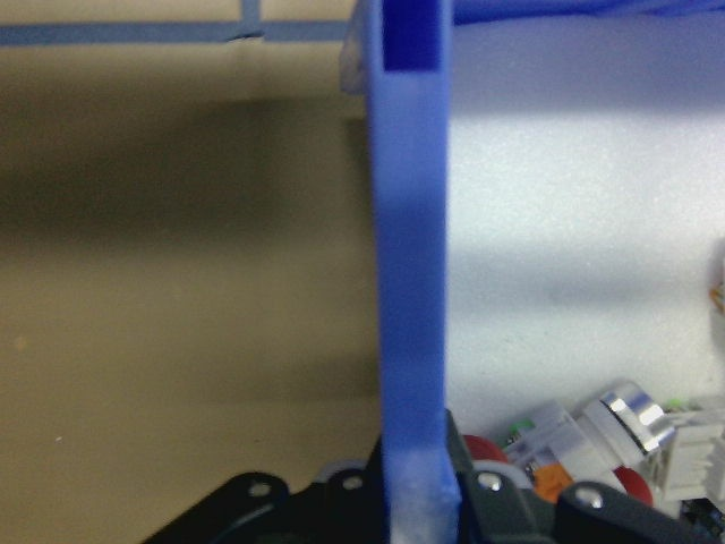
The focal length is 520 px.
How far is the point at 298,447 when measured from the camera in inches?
12.61

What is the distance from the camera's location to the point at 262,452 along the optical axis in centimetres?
32.0

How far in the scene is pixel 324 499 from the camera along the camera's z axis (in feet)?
0.356

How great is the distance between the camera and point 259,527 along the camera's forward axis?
0.324 ft

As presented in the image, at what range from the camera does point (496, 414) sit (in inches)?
12.92

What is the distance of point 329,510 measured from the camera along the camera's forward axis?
0.343ft

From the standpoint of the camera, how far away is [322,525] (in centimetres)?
10.0

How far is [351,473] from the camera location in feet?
0.389

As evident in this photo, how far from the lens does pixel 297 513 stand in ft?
0.335
